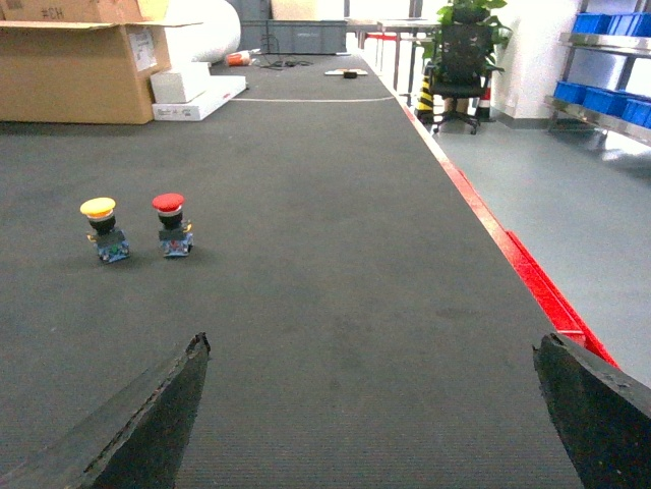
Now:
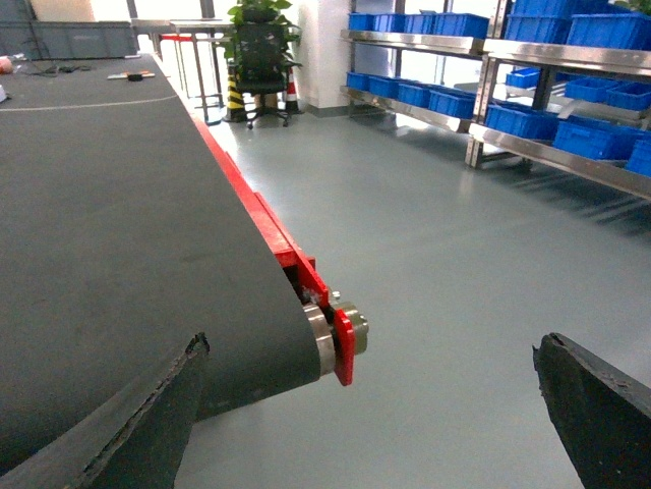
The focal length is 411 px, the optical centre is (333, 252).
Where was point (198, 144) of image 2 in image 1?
[426, 156]
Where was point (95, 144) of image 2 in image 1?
[322, 142]
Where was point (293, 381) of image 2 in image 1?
out of view
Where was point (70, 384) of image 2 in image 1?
[334, 467]
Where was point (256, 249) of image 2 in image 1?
[533, 320]
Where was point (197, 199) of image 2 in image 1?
[439, 227]
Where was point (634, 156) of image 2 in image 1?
out of view
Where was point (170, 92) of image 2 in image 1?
[385, 92]
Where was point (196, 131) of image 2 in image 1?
[421, 141]
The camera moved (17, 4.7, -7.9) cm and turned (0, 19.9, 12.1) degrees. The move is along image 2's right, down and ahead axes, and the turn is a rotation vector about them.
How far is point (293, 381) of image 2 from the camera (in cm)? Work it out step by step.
Same point in image 1: out of view, so can't triangulate
Depth by eye ≈ 44.3 cm
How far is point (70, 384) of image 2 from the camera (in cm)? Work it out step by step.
Same point in image 1: (334, 467)
Lens distortion: small
With the camera's turn undone = (334, 467) rotated by (0, -19.9, -12.1) degrees = (235, 486)
Disparity in x = 235 − 70 = 165 px
Pixels from centre = 235 − 333 = -98 px
Depth = (focal length × move right − pixels from centre × move ahead) / disparity = (411 × 17 − (-98) × (-7.9)) / 165 = (6987 − 774.2) / 165 = 6212.8 / 165 = 37.7 cm
